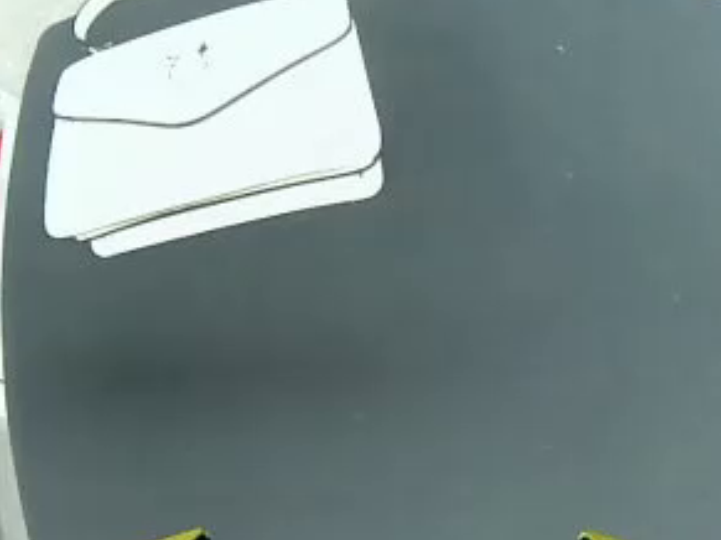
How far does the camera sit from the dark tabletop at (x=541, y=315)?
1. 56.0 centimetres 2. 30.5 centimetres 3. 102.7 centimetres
2. 30.5 centimetres
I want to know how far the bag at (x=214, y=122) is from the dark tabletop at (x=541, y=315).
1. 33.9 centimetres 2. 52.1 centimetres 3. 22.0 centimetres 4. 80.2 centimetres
3. 22.0 centimetres
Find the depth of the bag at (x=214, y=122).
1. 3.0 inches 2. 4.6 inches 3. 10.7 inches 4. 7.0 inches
3. 10.7 inches
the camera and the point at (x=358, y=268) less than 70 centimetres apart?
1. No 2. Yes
2. Yes
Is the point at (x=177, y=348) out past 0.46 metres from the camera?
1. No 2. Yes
1. No
